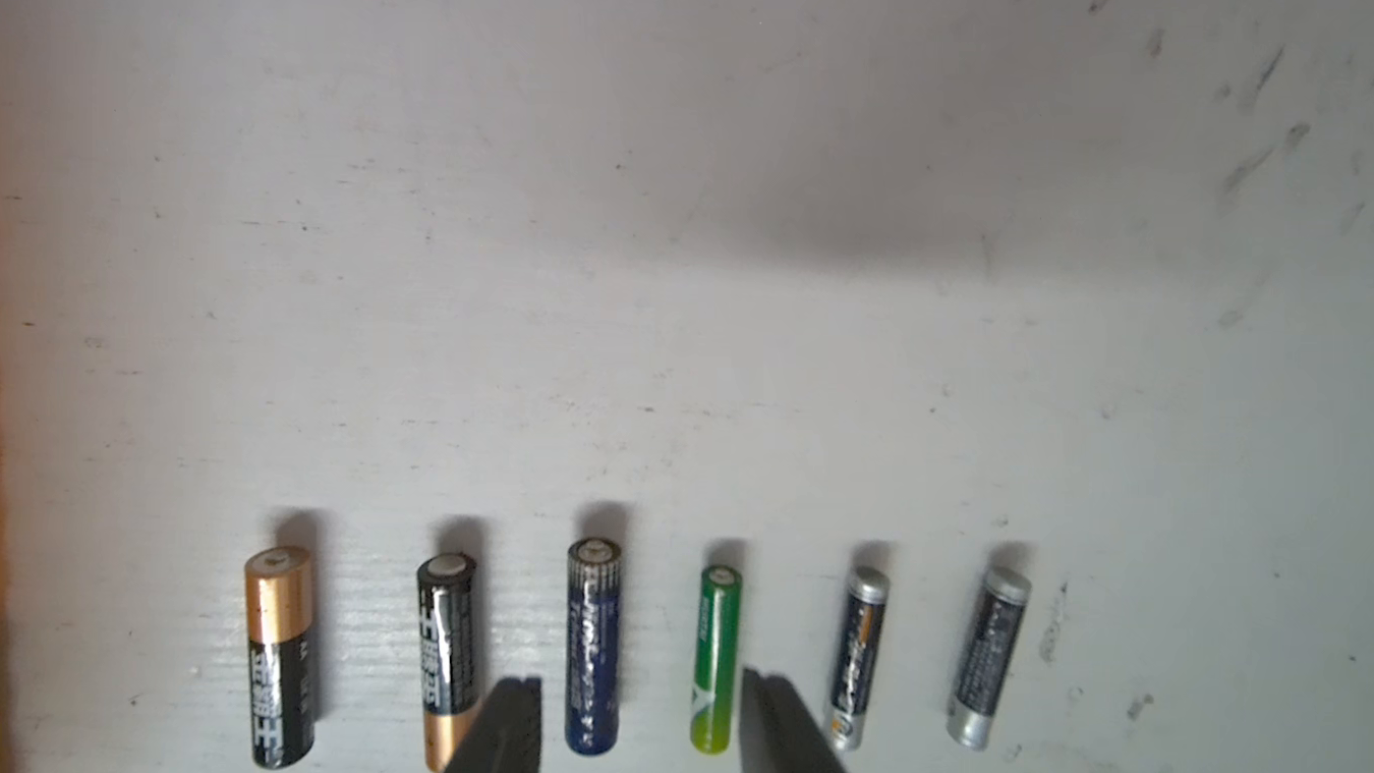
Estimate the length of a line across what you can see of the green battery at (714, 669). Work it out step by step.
Physical size ~ 4.5 cm
Edges: (709, 754), (722, 566)
Apparent size = sqrt((722 - 709)**2 + (754 - 566)**2) = 188 px
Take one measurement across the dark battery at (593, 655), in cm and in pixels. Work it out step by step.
Physical size ~ 5.0 cm
Edges: (592, 754), (595, 538)
Apparent size = sqrt((595 - 592)**2 + (754 - 538)**2) = 216 px
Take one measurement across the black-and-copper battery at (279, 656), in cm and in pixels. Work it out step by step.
Physical size ~ 5.0 cm
Edges: (277, 547), (282, 767)
Apparent size = sqrt((282 - 277)**2 + (767 - 547)**2) = 220 px
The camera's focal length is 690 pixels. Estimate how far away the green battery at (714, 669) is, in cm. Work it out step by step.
Depth = focal length * physical size / apparent size = 690 * 4.5 / 188 = 16.5 cm
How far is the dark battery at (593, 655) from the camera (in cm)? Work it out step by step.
Depth = focal length * physical size / apparent size = 690 * 5.0 / 216 = 16.0 cm
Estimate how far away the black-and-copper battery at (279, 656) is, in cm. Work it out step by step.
Depth = focal length * physical size / apparent size = 690 * 5.0 / 220 = 15.7 cm
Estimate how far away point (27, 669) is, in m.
0.172
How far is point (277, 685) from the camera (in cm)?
16.1
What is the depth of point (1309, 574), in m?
0.174
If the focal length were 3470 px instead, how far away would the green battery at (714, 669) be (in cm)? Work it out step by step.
Depth = focal length * physical size / apparent size = 3470 * 4.5 / 188 = 83.1 cm
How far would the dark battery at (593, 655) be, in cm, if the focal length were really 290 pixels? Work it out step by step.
Depth = focal length * physical size / apparent size = 290 * 5.0 / 216 = 6.7 cm
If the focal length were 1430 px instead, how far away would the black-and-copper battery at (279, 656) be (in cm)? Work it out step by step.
Depth = focal length * physical size / apparent size = 1430 * 5.0 / 220 = 32.5 cm
